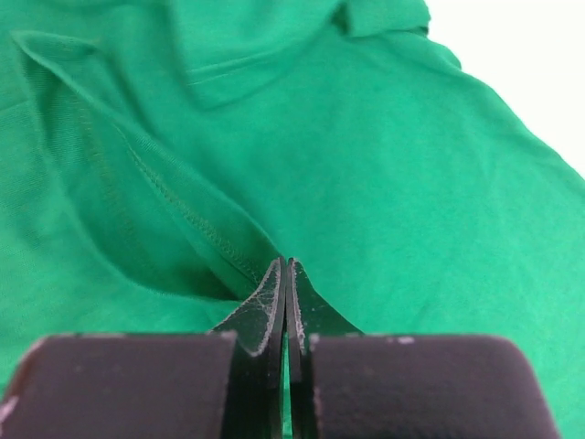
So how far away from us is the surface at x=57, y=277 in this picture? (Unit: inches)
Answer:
5.7 inches
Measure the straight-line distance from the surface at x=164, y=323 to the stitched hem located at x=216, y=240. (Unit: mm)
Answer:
43 millimetres
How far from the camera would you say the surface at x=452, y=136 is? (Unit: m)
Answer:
0.217 metres
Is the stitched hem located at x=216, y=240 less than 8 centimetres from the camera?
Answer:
No
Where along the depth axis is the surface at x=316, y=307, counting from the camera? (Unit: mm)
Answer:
95 millimetres
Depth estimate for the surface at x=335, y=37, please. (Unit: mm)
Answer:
182 millimetres
